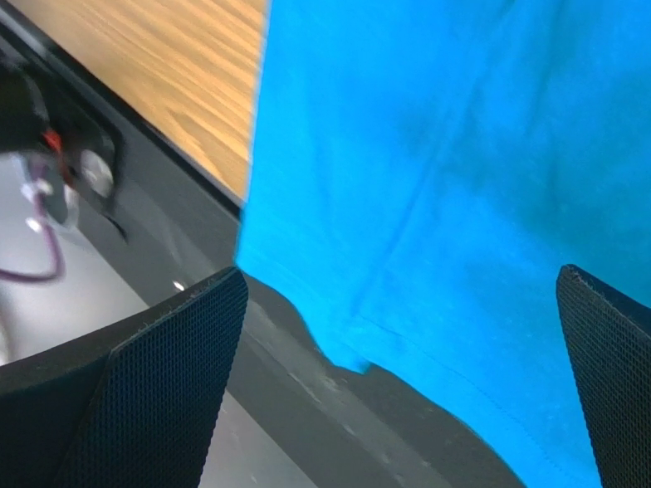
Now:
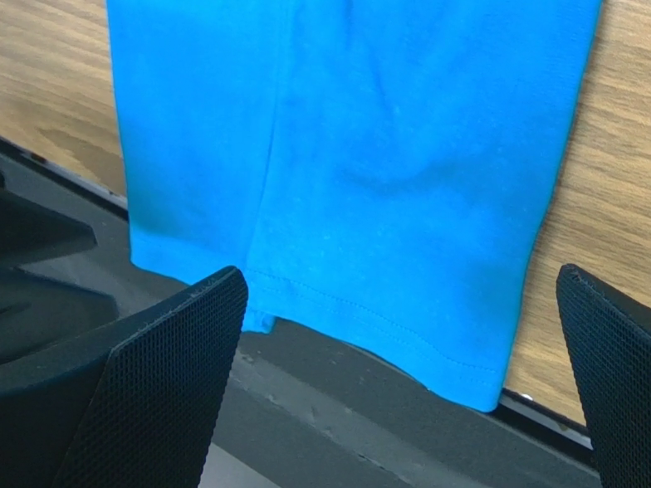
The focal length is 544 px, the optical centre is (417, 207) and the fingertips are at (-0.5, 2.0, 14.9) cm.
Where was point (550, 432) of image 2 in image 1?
out of view
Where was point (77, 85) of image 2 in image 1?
[217, 79]
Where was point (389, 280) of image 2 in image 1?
[507, 367]
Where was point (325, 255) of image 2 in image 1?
[444, 323]
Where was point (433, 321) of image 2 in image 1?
[547, 423]
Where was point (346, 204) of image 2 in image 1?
[480, 284]
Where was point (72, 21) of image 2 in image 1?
[224, 17]
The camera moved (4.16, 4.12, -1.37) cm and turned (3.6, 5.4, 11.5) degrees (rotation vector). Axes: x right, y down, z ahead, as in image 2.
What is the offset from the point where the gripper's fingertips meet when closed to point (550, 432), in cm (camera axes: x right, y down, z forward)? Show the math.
Same point in image 1: out of view, so can't triangulate
Depth ≈ 23.0 cm
Right of the camera = (x - centre x) * depth / focal length = (550 - 417) * 23.0 / 544 = 5.6 cm
Down from the camera = (y - centre y) * depth / focal length = (432 - 207) * 23.0 / 544 = 9.5 cm
Offset = (right, down, depth) - fingertips = (5.6, 9.5, 23.0) - (-0.5, 2.0, 14.9) = (6.1, 7.5, 8.1) cm
Would the fingertips close on that exact spot? no
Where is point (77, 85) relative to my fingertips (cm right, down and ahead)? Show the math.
Same point in image 1: (217, 79)
Lens distortion: small
With the camera's turn undone = (217, 79) rotated by (-3.6, -5.4, -11.5) degrees = (140, 159)
Shift in y = 159 - 85 = 74 px
Pixels from centre = 159 - 207 = -48 px
Depth = (focal length * move down - pixels from centre * move ahead) / shift = (544 * 4.12 - (-48) * (-1.37)) / 74 = (2241.28 - 65.76) / 74 = 2175.52 / 74 = 29.4 cm
Right of the camera ≈ -18.7 cm
Down from the camera ≈ -6.7 cm
Offset = (right, down, depth) - fingertips = (-18.7, -6.7, 29.4) - (-0.5, 2.0, 14.9) = (-18.2, -8.7, 14.5) cm
Would the fingertips close on that exact spot? no
